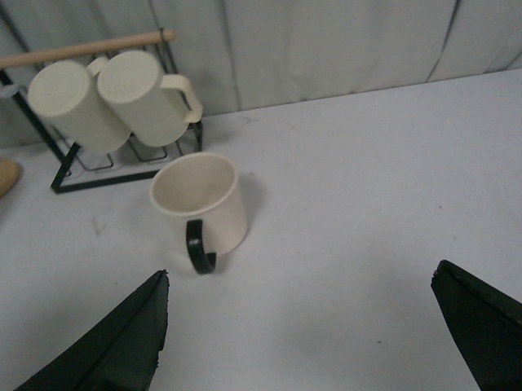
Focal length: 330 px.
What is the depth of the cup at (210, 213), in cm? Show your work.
Actual size: about 12.1 cm
Opposite edges: (178, 158), (231, 249)
Size in pixels = sqrt((231 - 178)^2 + (249 - 158)^2) = 105 px
Distance from the camera = focal length * actual size / size in pixels = 330 * 12.1 / 105 = 38.0 cm
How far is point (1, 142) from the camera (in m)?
0.59
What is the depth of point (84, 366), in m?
0.06
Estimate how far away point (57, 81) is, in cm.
36.9
